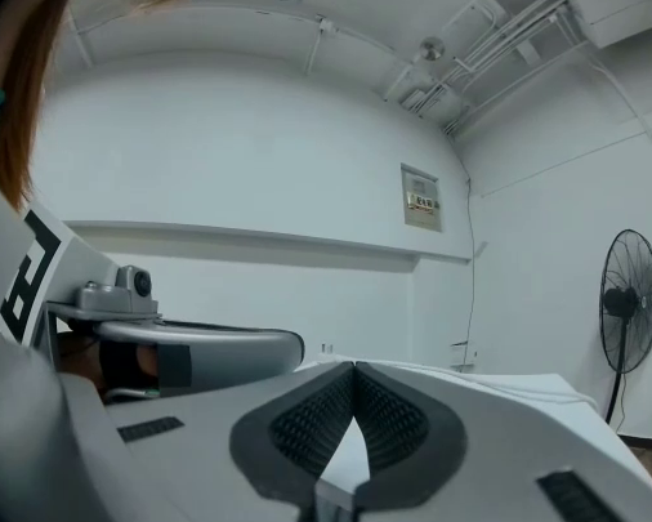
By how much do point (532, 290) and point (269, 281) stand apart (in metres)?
1.92

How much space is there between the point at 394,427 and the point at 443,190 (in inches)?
78.83

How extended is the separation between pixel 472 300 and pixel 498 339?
1.444ft

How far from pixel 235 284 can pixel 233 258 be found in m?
0.15

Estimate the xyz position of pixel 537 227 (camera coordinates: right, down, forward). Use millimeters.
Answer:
(1642, -284, 979)

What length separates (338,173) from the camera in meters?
1.25

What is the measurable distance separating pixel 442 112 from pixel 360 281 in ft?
6.74

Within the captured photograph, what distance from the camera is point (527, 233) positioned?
106.5 cm

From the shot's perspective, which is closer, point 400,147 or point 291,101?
point 291,101

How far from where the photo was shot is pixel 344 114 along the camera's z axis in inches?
53.26

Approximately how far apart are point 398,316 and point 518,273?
1.09 meters

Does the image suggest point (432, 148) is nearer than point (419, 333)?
No

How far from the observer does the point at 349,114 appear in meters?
1.37

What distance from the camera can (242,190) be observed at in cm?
104.9

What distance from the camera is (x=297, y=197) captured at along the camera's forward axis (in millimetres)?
1136

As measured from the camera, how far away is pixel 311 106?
126.9 cm

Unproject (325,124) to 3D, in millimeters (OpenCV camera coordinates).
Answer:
(-34, -1008, 1282)

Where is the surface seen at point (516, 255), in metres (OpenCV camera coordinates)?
(1.561, -0.053, 1.155)

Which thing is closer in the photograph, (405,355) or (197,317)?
(197,317)

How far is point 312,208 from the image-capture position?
1.16m

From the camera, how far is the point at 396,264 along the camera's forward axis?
1.45 metres
